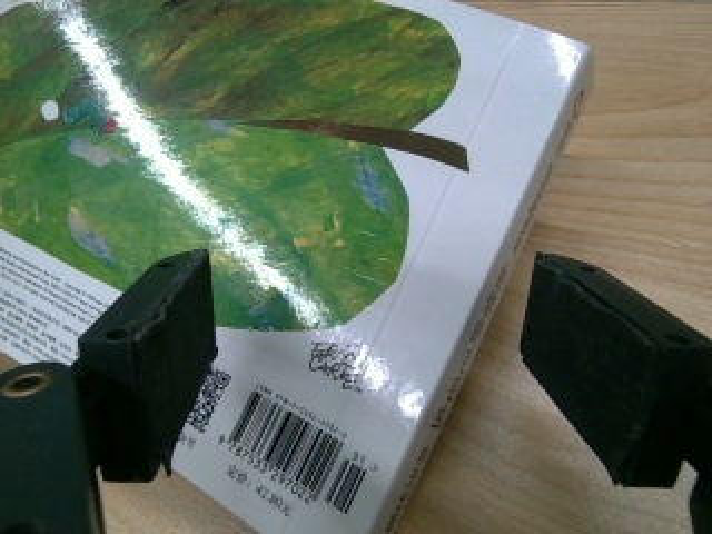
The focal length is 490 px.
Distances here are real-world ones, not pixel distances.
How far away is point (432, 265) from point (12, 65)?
0.129 meters

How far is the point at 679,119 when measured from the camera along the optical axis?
0.160 metres

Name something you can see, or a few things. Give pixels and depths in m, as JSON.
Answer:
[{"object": "barcode", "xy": [297, 443], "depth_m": 0.097}]

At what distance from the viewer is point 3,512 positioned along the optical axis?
40 mm

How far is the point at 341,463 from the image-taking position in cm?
9.5

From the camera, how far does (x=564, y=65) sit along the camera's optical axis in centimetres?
11.0

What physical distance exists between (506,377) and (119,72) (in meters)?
0.130

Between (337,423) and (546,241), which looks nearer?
(337,423)

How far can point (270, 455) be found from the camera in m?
0.098

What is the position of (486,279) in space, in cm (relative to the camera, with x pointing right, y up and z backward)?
(2.7, -0.3, -10.1)

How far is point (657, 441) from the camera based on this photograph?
0.066 metres

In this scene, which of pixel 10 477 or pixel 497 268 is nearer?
pixel 10 477

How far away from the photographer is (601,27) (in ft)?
0.649

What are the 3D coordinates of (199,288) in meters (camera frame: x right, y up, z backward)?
(-0.026, -0.004, -0.080)

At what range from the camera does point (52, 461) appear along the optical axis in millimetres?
46

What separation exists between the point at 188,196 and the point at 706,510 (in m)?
0.111

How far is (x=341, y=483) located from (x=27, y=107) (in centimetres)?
12.7
